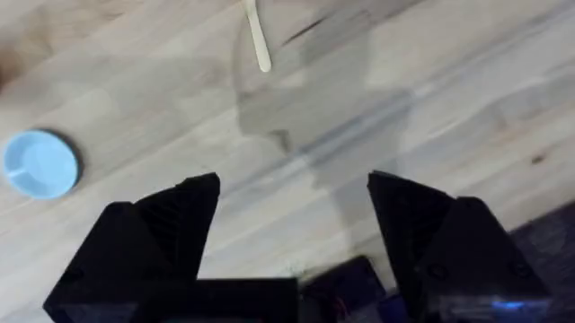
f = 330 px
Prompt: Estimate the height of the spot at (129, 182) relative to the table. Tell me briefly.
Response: The spot at (129, 182) is 0.000m above the table.

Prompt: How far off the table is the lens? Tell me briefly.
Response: The lens's height over the table is 0.377m.

